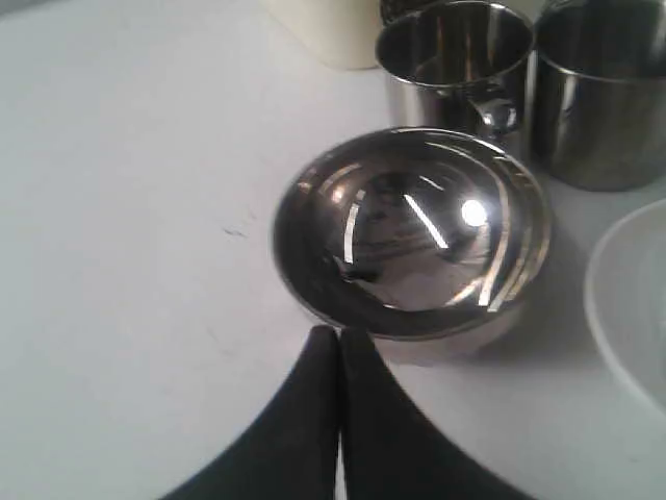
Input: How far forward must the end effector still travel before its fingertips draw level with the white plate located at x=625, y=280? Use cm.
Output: 11.3 cm
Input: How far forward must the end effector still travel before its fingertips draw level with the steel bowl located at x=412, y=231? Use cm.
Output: 13.6 cm
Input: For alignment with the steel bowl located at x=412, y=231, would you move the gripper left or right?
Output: Right
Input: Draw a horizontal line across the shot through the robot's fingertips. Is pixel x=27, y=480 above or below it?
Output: Below
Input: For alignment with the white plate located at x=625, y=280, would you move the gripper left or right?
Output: Right
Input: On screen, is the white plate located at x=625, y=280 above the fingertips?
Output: Yes
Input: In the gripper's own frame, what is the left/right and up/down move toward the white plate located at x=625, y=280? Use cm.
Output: 13.3 cm right, then 3.5 cm down
